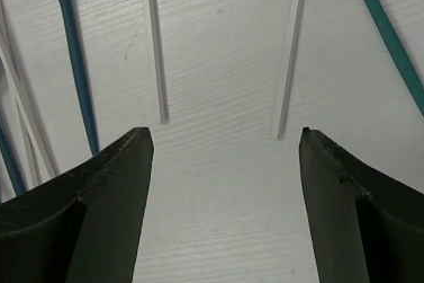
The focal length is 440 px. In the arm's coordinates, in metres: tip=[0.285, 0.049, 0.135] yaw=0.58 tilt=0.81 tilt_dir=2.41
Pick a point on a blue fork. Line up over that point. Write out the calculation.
Blue fork: pixel (68, 20)
Going straight down, the gripper lands at: (282, 92)
Gap right in the image ~ -0.150 m
Gap up in the image ~ 0.048 m
Image right, in the arm's axes = (cos(yaw), sin(yaw)) = (cos(0.58), sin(0.58)) = (0.836, 0.548)
Image up, in the arm's axes = (-sin(yaw), cos(yaw)) = (-0.548, 0.836)
Move = gap right * image right + gap up * image up = -0.150 * (0.836, 0.548) + 0.048 * (-0.548, 0.836) = (-0.152, -0.042) m
Target = tip + move = (0.285, 0.049) + (-0.152, -0.042) = (0.133, 0.007) m
Length of the move = sqrt((-0.152)**2 + (-0.042)**2) = 0.158 m
Already lined up (within 0.02 m)? 0.158 >= 0.02, so no
